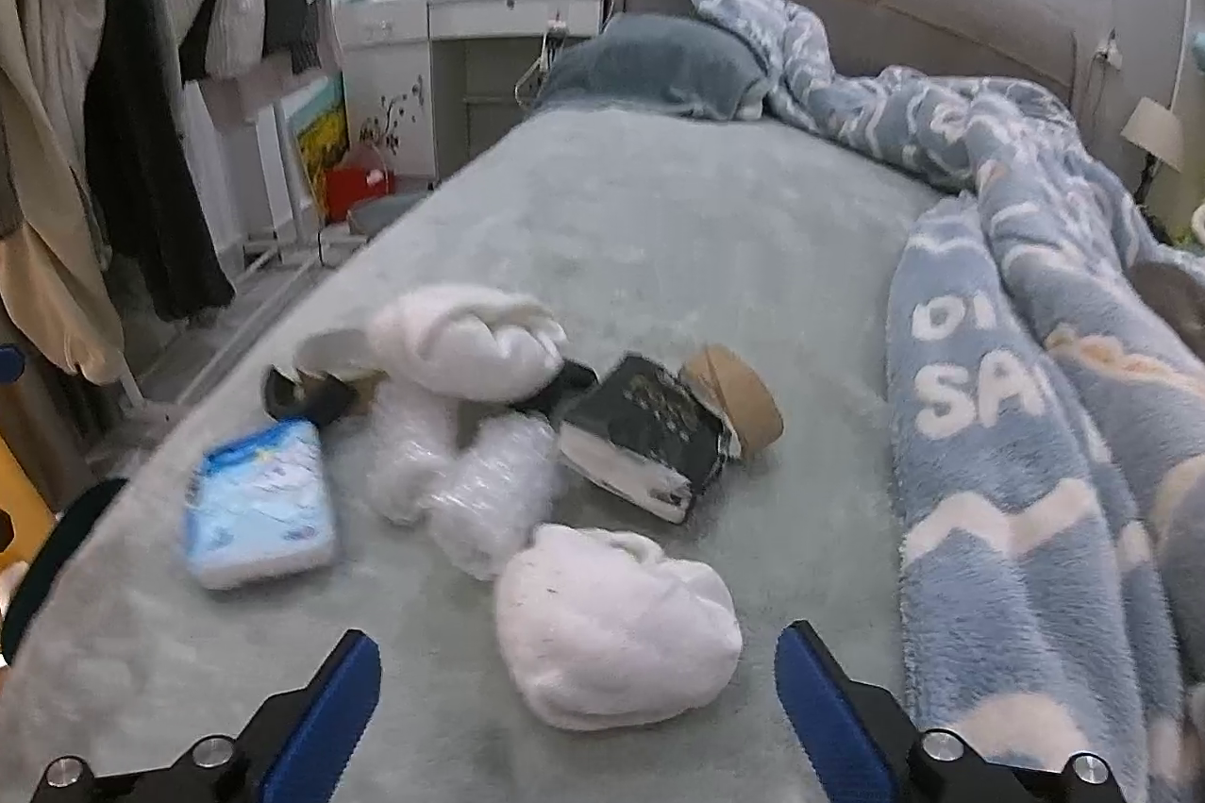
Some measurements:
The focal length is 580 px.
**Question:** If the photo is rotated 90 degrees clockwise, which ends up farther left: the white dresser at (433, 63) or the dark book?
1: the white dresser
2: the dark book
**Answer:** 2: the dark book

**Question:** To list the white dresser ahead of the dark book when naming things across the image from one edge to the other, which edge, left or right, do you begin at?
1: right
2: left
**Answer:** 2: left

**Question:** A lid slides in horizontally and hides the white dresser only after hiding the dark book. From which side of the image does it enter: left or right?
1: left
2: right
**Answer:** 2: right

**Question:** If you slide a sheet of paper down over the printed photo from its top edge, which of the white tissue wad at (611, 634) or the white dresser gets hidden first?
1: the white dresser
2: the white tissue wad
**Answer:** 1: the white dresser

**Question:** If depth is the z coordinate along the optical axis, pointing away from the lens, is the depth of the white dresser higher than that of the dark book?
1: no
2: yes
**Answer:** 2: yes

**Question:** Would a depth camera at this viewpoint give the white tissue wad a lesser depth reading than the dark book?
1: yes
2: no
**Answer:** 1: yes

